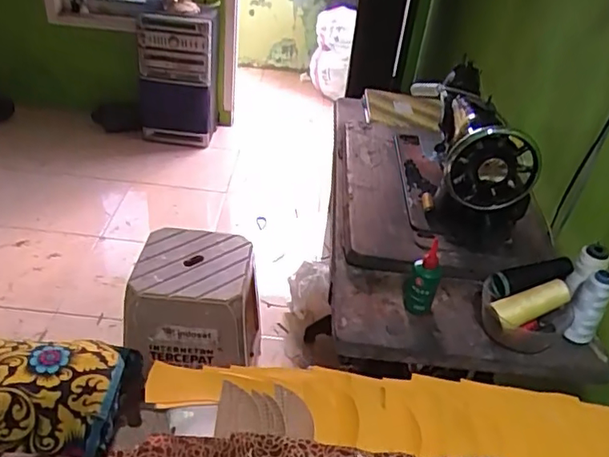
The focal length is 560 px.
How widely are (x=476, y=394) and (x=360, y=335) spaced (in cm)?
17.7

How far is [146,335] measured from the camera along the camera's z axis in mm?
1386

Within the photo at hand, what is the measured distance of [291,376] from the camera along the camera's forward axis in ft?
2.245

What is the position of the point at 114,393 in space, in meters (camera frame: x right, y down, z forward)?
(-0.385, 0.335, 1.141)

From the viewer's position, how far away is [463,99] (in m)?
1.051

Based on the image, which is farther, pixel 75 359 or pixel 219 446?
pixel 75 359

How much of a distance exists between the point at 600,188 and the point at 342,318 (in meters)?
0.516

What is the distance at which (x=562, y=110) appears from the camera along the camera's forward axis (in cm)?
109.8

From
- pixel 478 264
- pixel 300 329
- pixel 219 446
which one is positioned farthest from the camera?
pixel 300 329

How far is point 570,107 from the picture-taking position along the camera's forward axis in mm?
1076

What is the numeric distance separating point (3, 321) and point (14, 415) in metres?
0.833

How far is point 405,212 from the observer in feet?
3.382

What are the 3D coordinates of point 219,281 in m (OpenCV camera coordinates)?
(-0.211, 0.133, 1.400)

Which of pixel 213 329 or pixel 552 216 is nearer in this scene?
pixel 552 216

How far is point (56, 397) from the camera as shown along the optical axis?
3.603 ft

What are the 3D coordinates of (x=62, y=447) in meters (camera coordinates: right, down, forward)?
(-0.459, 0.415, 1.063)

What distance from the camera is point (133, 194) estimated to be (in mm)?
2682

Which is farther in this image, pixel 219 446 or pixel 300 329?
pixel 300 329

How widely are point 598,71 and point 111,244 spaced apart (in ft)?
5.703

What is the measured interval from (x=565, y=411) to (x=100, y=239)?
1848 mm

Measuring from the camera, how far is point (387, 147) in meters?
1.269

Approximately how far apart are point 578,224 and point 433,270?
1.245 feet

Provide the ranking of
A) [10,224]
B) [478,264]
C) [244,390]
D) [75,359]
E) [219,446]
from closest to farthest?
1. [219,446]
2. [244,390]
3. [478,264]
4. [75,359]
5. [10,224]
